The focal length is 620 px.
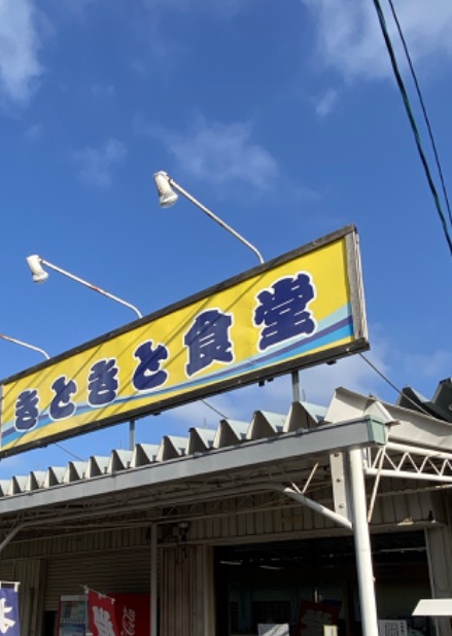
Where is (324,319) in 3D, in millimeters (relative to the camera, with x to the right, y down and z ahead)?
(839, 39, 5499)

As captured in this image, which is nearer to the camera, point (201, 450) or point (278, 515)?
point (201, 450)

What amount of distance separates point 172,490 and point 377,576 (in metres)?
2.73

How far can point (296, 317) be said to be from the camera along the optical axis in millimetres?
5732

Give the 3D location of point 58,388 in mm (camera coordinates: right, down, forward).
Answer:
(-2250, 949, 8093)

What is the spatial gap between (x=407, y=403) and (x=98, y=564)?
20.4 feet

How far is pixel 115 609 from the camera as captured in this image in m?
7.76

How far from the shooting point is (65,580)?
10.0 meters

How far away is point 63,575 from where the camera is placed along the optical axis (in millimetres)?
10086

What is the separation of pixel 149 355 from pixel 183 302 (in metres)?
0.72

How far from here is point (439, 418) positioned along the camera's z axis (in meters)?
5.92

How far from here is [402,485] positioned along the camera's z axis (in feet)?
21.5

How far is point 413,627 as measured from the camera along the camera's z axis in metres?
6.88

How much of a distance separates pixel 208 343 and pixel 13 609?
3.70 meters

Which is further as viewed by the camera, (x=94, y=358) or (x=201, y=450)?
(x=94, y=358)

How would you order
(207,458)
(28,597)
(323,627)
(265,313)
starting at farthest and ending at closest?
1. (28,597)
2. (323,627)
3. (265,313)
4. (207,458)

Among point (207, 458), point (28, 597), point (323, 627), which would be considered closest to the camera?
point (207, 458)

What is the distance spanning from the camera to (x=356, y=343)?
5.21 meters

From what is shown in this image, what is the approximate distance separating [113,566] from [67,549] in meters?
1.02

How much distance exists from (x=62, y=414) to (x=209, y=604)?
334 centimetres

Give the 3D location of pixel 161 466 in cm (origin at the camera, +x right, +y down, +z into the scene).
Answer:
(-55, 125, 507)

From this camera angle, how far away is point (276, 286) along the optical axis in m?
6.05

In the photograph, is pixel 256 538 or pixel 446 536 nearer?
pixel 446 536
